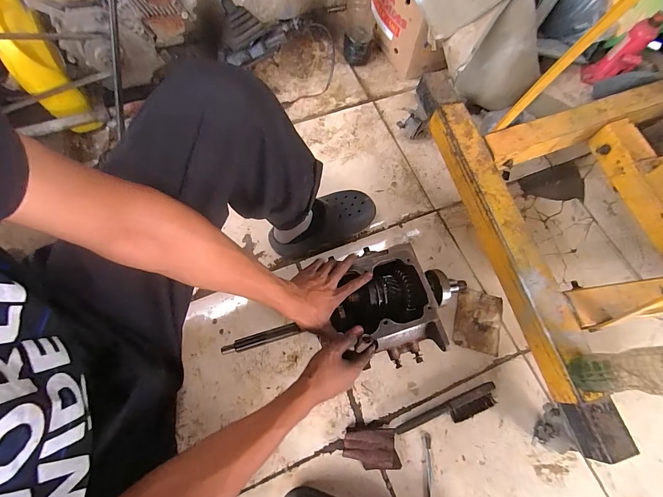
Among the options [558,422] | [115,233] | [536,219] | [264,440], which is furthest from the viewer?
[536,219]

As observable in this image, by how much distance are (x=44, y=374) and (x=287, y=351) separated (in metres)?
0.515

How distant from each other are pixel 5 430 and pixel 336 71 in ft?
3.624

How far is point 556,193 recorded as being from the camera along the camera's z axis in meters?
0.939

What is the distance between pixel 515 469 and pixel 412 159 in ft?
2.551

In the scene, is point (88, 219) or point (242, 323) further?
point (242, 323)

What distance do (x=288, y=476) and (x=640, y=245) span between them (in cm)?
106.2

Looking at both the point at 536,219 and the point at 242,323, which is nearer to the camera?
the point at 242,323

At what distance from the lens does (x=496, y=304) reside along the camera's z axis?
2.623 ft

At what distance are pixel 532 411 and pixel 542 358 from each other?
0.544 feet

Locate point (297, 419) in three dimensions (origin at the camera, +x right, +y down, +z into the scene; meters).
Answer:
(-0.043, 0.213, 0.410)

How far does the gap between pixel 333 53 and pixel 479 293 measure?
858mm

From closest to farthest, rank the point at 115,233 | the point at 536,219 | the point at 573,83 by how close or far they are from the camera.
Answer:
the point at 115,233 → the point at 536,219 → the point at 573,83

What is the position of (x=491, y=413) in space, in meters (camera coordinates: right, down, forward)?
(0.351, 0.361, 0.722)

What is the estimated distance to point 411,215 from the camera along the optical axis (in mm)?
889

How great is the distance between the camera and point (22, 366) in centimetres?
24.0

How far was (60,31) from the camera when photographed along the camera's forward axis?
26.83 inches

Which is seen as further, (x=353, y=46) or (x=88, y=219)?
(x=353, y=46)

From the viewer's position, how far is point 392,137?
97.3 centimetres

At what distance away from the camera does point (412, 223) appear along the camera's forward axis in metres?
0.883

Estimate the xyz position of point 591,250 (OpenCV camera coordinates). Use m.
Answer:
(0.695, 0.005, 0.881)

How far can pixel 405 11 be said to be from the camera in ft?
2.889

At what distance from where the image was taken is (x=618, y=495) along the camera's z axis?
26.69 inches
